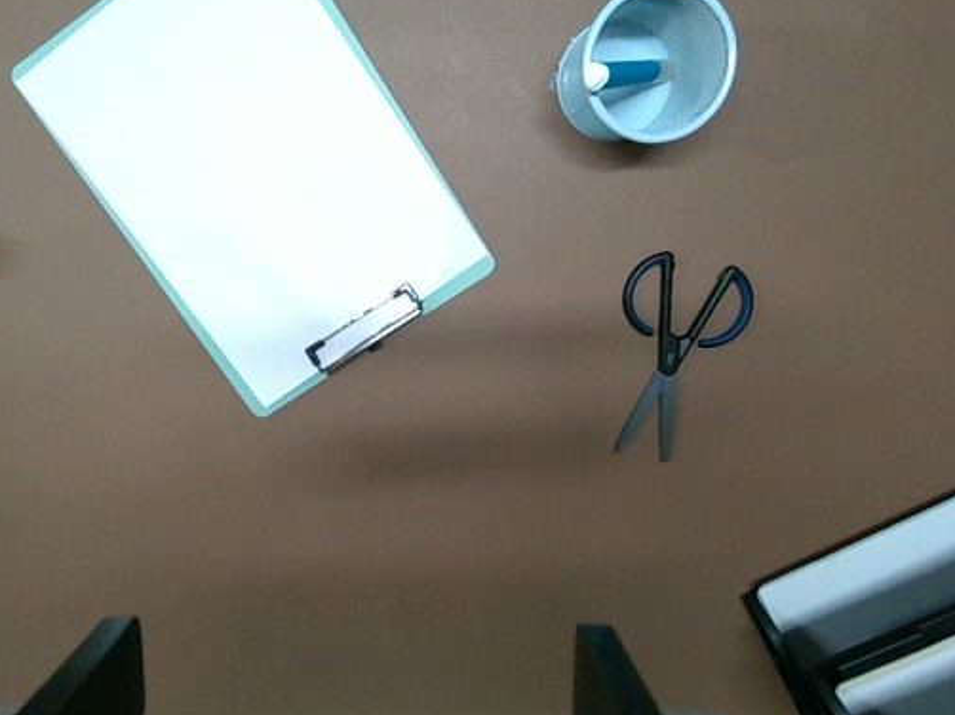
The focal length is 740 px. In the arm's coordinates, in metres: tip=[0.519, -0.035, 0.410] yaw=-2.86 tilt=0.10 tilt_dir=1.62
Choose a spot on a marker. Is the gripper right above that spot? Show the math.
Marker: at (619, 75)
Spot straight below the gripper: (406, 338)
Error right in the picture ~ 0.136 m
Error up in the picture ~ 0.178 m
Picture right, in the arm's axes = (cos(yaw), sin(yaw)) = (cos(-2.86), sin(-2.86)) = (-0.961, -0.278)
Picture up, in the arm's axes = (-sin(yaw), cos(yaw)) = (0.278, -0.961)
Move = error right * picture right + error up * picture up = 0.136 * (-0.961, -0.278) + 0.178 * (0.278, -0.961) = (-0.081, -0.209) m
Goal = tip + move = (0.519, -0.035) + (-0.081, -0.209) = (0.438, -0.244) m
Length of the move = sqrt((-0.081)**2 + (-0.209)**2) = 0.224 m
Lined up (within 0.02 m)? 0.224 >= 0.02, so no
